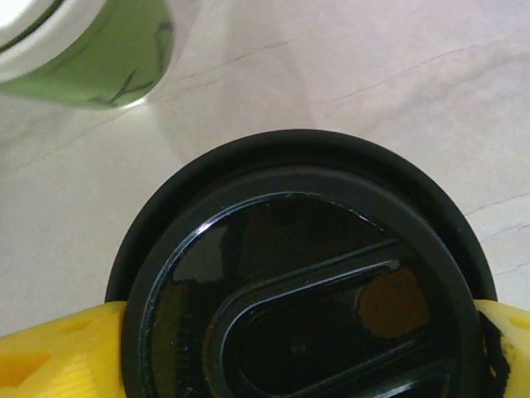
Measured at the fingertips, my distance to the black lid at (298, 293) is 13 millimetres.
